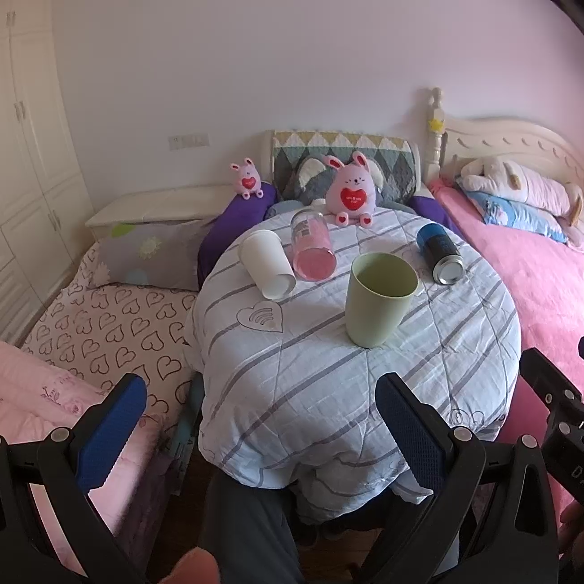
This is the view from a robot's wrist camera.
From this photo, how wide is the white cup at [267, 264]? 6.1 centimetres
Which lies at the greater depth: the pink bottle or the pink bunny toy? the pink bunny toy
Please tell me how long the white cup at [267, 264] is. 11.2 centimetres
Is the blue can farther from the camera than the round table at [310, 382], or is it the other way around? the blue can
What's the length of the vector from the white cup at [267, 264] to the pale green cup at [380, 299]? 17.5 centimetres
